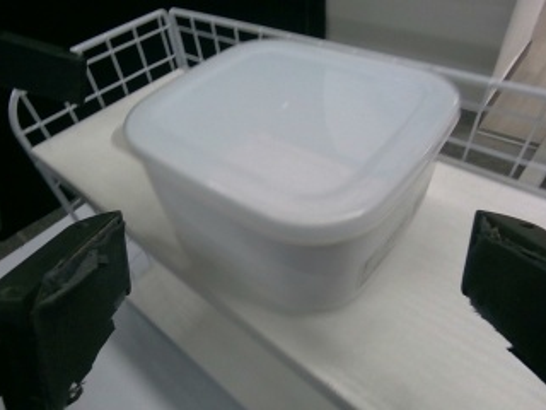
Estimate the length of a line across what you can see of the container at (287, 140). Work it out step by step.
True span ~ 13.1 cm
Edges: (224, 276), (322, 47)
Span in pixels = sqrt((322 - 224)**2 + (276 - 47)**2) = 249 px
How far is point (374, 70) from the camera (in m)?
0.179
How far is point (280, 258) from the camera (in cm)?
13.8
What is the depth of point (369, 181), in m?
0.127
